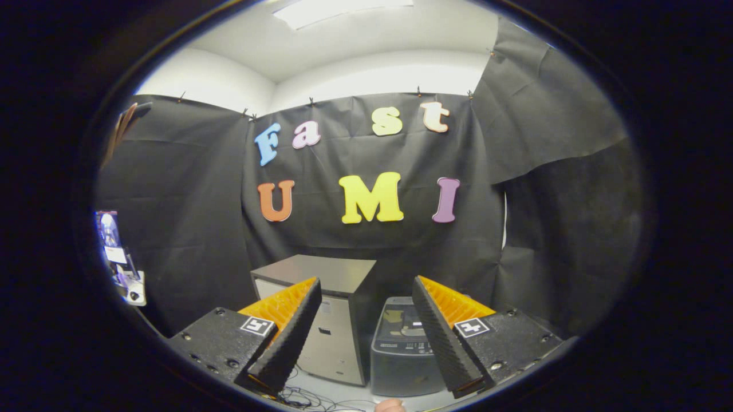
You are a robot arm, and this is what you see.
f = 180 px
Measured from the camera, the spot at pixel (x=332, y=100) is 112.1 centimetres away.
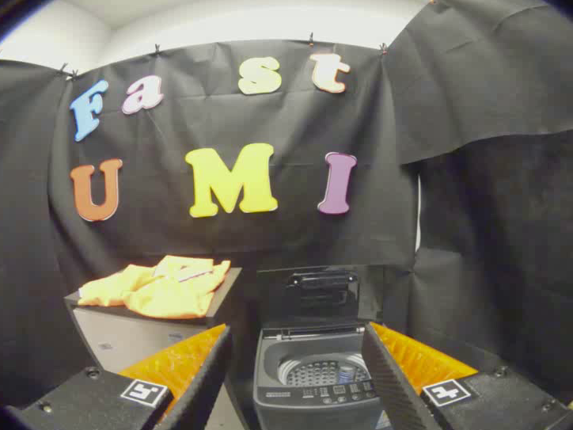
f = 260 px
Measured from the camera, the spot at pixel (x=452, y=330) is 71.9 centimetres away.
